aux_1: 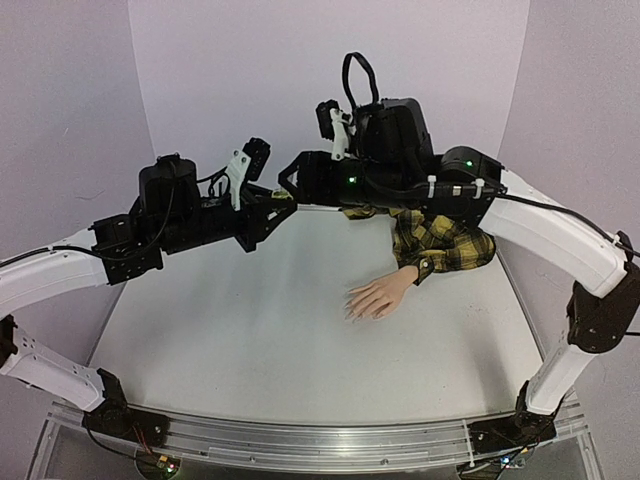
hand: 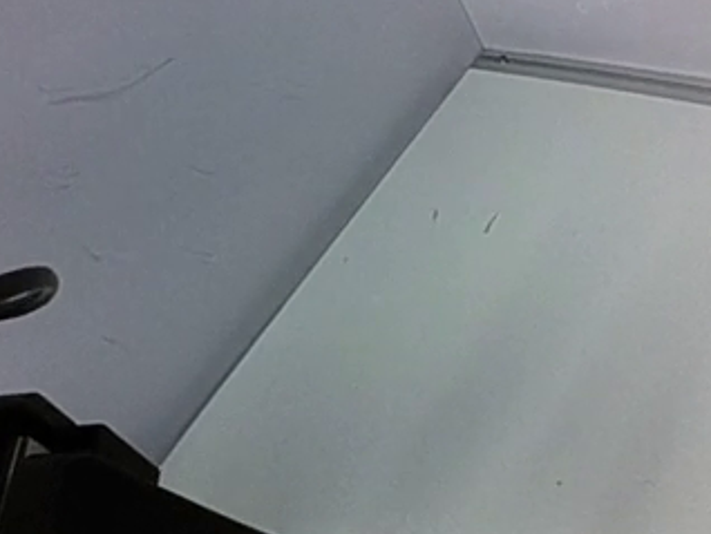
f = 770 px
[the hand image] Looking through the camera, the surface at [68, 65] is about 0.566 m away.
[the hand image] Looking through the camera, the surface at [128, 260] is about 0.650 m away.
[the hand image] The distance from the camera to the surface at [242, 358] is 0.764 m.
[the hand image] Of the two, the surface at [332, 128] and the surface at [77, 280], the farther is the surface at [332, 128].
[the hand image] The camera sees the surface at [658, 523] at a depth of 0.456 m.
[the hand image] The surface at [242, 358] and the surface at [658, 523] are 0.442 m apart.
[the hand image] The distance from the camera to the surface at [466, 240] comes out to 0.691 m.
